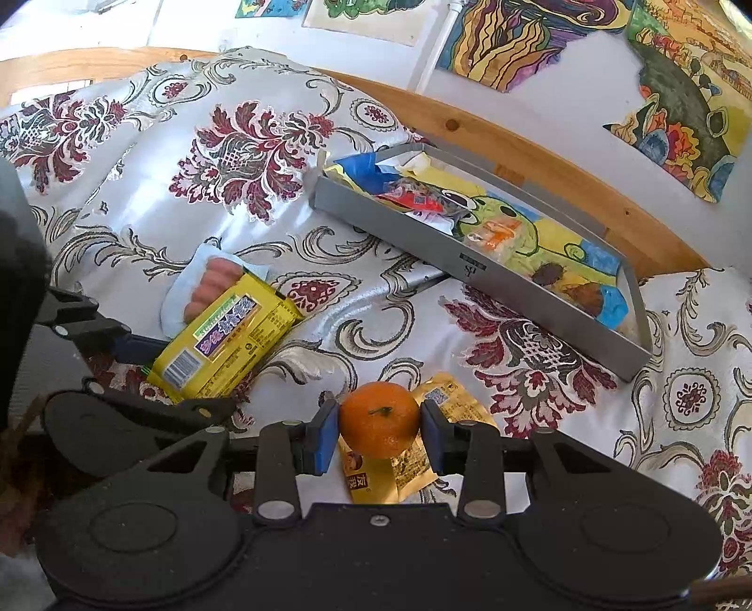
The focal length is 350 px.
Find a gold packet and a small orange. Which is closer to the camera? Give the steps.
Gold packet: at (374, 480), depth: about 18.3 cm
Small orange: at (379, 416), depth: about 13.4 cm
Comparison: 13.4 < 18.3
Closer to the camera: small orange
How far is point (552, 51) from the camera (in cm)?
38.6
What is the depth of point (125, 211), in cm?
23.1
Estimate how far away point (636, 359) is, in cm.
24.5
